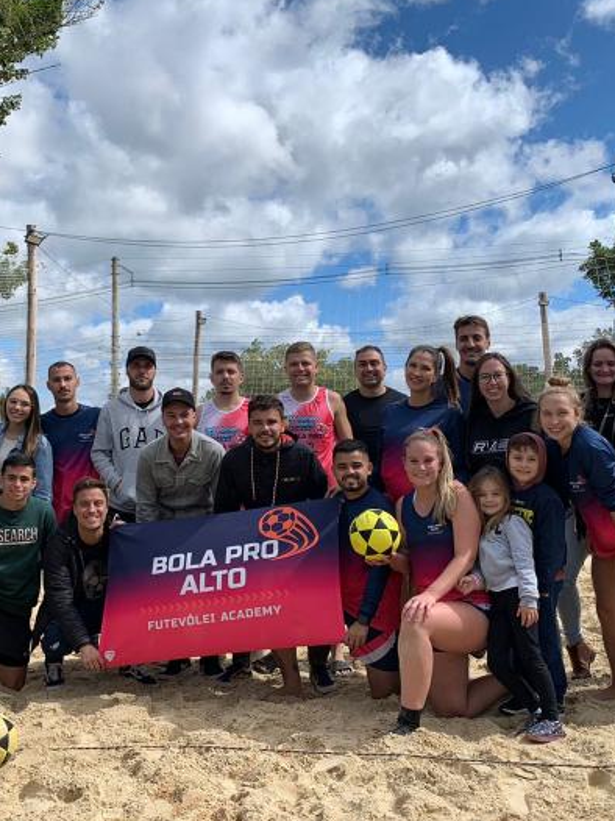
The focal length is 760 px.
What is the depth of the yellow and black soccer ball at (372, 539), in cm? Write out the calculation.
Opposite edges: (375, 508), (375, 563)
Physical size ≈ 26.5 cm
Size in the image = 563 - 508 = 55 px
Distance from the camera = focal length × physical size / size in the image = 760 × 26.5 / 55 = 366.2 cm
